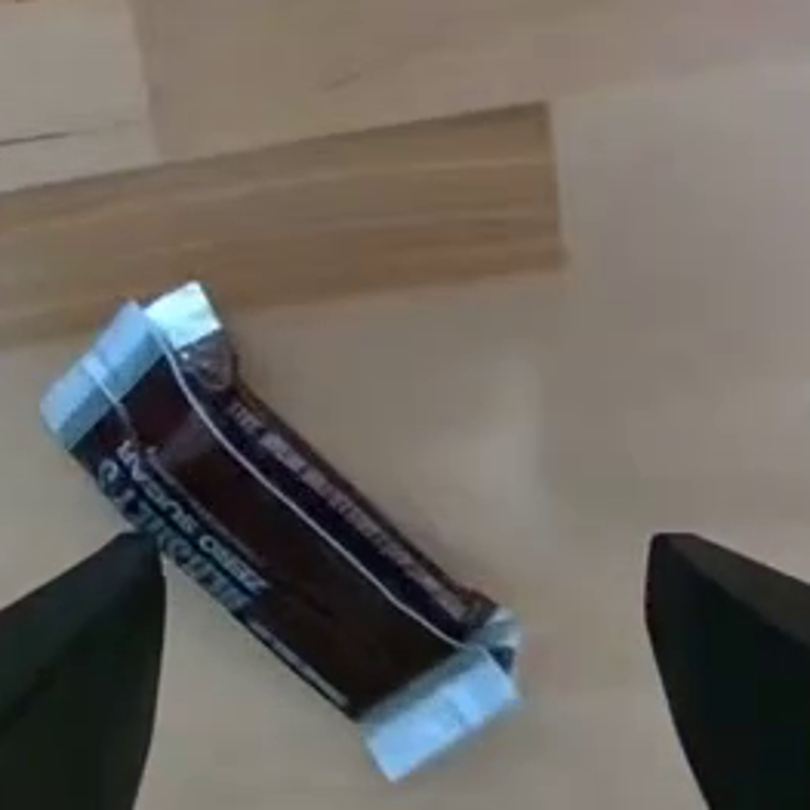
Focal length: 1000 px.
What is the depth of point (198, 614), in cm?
15.3
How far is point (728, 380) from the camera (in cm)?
13.9
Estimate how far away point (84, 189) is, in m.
0.14
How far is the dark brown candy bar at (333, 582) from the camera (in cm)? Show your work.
True size ≈ 7.8 cm
Edge pixels: (100, 337), (476, 732)
Apparent size = sqrt((476 - 100)^2 + (732 - 337)^2) = 545 px
Distance = focal length * true size / apparent size = 1000 * 7.8 / 545 = 14.3 cm
